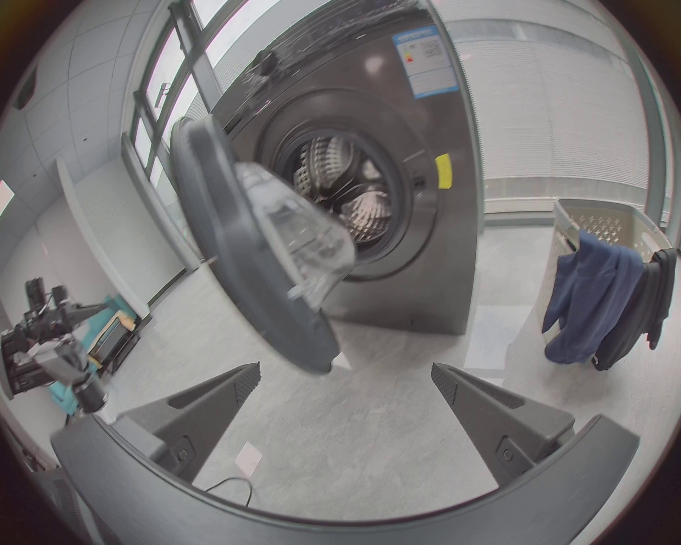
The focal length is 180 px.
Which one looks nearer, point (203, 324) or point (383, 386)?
point (383, 386)

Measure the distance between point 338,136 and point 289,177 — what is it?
18.1 cm

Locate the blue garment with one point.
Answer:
(589, 291)

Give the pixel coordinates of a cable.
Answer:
(250, 489)

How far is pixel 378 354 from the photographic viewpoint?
1.834ft

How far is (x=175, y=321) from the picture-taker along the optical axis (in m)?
1.388

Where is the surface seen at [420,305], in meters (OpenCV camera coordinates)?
(0.215, 0.091, 0.472)

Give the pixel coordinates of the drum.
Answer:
[347,192]

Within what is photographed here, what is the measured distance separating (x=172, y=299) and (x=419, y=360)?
2.954m

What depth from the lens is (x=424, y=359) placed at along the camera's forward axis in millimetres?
489

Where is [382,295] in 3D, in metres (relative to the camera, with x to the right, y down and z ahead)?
(0.118, 0.064, 0.509)

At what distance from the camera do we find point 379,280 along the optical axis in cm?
48.0

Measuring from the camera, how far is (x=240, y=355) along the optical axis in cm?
77.0

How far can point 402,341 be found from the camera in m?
0.566

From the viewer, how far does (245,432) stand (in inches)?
17.95

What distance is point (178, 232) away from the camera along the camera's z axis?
91.80 inches

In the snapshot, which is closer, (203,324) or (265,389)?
(265,389)

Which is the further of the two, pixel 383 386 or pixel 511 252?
pixel 511 252

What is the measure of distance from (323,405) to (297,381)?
137 millimetres

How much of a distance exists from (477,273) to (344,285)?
0.559 metres
